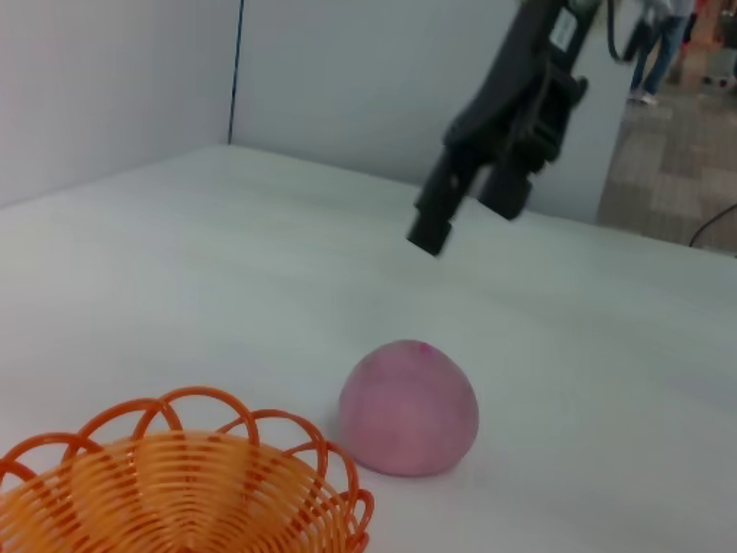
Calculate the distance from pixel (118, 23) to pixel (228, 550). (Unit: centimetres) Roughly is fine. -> Straight line: 47 centimetres.
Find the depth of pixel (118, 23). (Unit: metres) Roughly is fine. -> Approximately 0.65 metres.
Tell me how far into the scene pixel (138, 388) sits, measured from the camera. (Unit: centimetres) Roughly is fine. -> 41 centimetres or so.
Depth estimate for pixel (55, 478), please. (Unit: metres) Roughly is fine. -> Its depth is about 0.28 metres.
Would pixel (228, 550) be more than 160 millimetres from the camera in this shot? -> yes
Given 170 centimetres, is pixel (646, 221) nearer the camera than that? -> no
